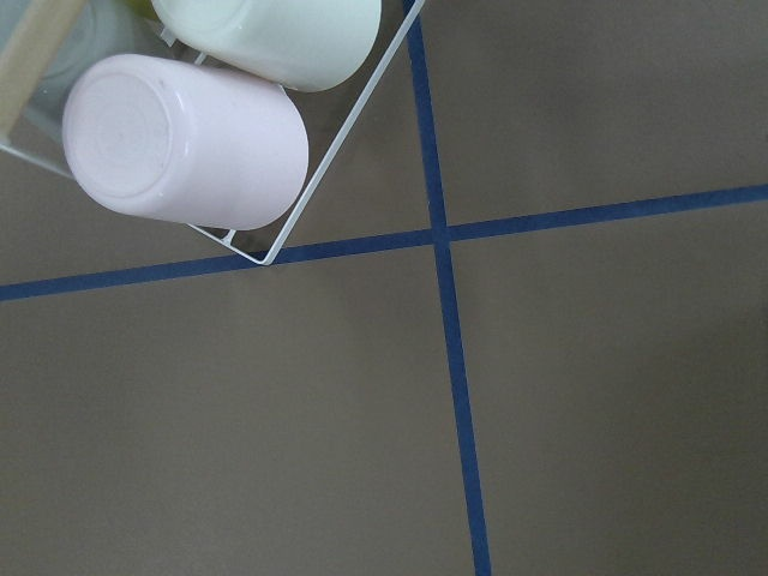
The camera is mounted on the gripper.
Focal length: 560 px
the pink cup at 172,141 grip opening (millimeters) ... 59
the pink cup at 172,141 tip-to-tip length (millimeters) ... 101
